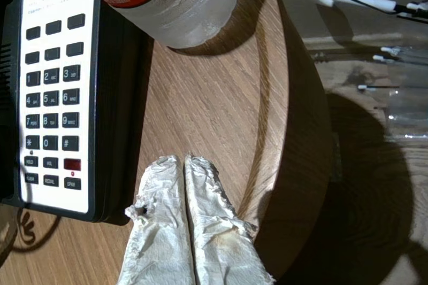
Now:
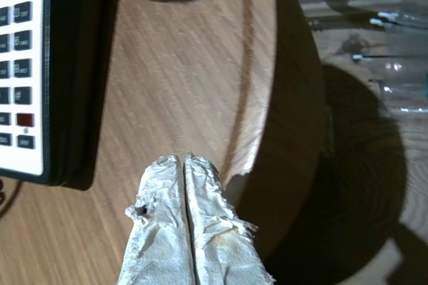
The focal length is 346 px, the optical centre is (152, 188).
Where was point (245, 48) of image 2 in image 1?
[262, 99]
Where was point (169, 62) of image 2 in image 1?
[196, 107]
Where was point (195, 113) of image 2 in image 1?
[219, 151]
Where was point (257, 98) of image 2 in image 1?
[273, 142]
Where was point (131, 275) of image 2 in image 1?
on the gripper
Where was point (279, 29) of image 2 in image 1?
[291, 84]
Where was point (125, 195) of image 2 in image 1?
hidden
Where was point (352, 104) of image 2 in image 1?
[359, 131]
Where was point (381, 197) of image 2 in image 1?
[389, 221]
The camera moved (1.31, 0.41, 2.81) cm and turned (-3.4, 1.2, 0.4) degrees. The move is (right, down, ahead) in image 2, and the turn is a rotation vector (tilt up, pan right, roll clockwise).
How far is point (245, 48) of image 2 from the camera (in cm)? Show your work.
Match in image 1: (262, 99)
Lens distortion: small
Without the rotation = (262, 99) rotated by (3.4, -1.2, -0.4) degrees = (255, 77)
Shift in y = 77 - 48 = 29 px
Pixels from centre = 77 - 188 = -111 px
Depth = (focal length * move down - pixels from centre * move ahead) / shift = (346 * 0.41 - (-111) * 2.81) / 29 = (141.86 - (-311.91)) / 29 = 453.77 / 29 = 15.6 cm
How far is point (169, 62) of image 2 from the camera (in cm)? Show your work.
Match in image 1: (196, 107)
Lens distortion: small
Without the rotation = (196, 107) rotated by (3.4, -1.2, -0.4) degrees = (189, 85)
Shift in y = 85 - 62 = 23 px
Pixels from centre = 85 - 188 = -103 px
Depth = (focal length * move down - pixels from centre * move ahead) / shift = (346 * 0.41 - (-103) * 2.81) / 23 = (141.86 - (-289.43)) / 23 = 431.29 / 23 = 18.8 cm
